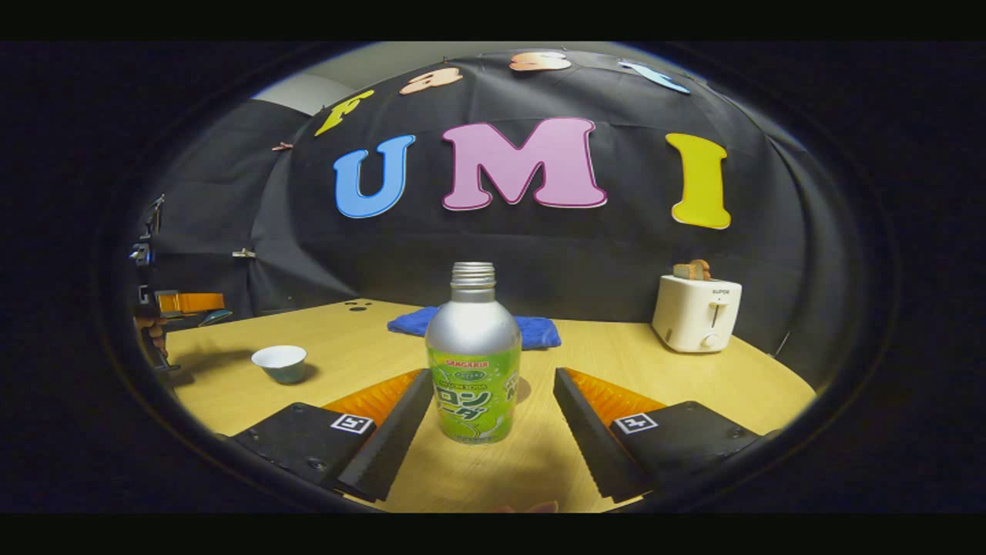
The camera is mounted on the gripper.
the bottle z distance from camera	0.154 m
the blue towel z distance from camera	0.448 m
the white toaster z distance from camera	0.298 m
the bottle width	0.065 m
